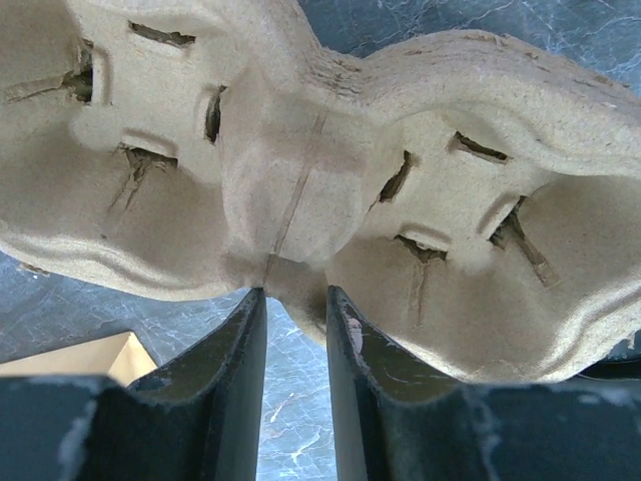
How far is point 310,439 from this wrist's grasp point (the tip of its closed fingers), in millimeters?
186

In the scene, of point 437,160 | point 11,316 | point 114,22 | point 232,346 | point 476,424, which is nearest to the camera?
point 476,424

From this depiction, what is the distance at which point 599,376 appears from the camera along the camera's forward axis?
22.8 centimetres

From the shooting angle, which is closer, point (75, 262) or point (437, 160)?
point (75, 262)

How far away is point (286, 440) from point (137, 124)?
23.4 centimetres

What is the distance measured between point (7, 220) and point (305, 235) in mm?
92

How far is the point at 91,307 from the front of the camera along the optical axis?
0.800 feet

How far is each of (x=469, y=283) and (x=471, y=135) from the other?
0.057 metres

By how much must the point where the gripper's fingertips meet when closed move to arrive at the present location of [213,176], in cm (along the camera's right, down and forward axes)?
(-3.0, -4.2, 0.8)

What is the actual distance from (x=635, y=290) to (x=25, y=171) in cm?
18.8

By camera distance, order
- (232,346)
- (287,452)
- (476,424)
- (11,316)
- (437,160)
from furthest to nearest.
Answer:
(287,452) → (11,316) → (437,160) → (232,346) → (476,424)

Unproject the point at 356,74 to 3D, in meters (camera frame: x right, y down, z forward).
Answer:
(0.009, -0.041, 0.107)

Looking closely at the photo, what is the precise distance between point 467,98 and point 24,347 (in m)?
0.292

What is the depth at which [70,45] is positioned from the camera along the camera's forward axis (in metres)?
0.132

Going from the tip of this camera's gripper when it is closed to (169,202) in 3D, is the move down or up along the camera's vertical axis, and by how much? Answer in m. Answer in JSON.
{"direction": "up", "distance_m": 0.032}

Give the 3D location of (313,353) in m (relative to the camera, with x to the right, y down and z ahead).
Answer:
(-0.004, 0.065, 0.252)

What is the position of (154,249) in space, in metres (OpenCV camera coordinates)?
(-0.054, 0.003, 0.138)

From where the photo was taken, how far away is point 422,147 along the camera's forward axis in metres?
0.150

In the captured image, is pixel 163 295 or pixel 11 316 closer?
pixel 163 295

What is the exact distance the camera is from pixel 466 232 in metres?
0.165

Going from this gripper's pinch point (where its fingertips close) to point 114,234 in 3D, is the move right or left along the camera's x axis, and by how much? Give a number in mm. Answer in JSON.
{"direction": "left", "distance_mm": 57}

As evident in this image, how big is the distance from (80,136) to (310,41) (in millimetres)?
95

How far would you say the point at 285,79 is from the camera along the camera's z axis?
104mm

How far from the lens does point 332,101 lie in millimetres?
106

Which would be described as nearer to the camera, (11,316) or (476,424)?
(476,424)

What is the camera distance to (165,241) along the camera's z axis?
142mm

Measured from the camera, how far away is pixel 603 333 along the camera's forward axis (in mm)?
136
